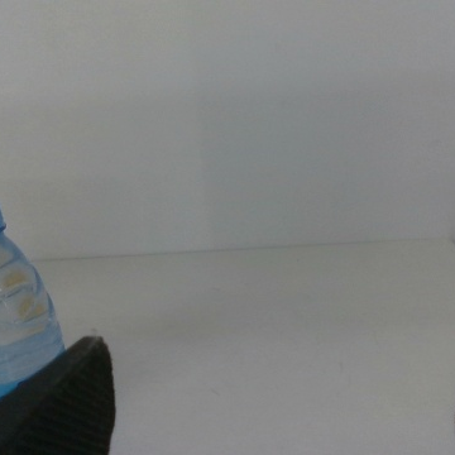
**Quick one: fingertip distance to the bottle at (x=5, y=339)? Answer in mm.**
about 271 mm

